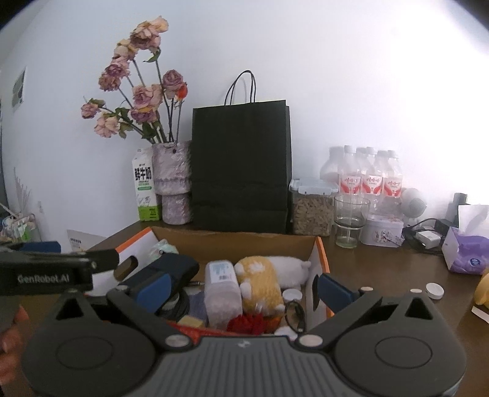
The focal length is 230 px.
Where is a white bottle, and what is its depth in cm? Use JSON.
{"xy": [222, 290], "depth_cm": 25.6}
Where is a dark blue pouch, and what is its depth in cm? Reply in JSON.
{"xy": [171, 266], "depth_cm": 32.0}
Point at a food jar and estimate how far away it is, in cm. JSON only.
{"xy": [312, 208], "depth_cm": 52.4}
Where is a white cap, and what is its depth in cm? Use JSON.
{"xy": [434, 290], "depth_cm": 27.9}
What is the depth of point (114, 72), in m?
0.391
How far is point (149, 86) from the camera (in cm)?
45.2
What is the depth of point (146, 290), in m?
0.098
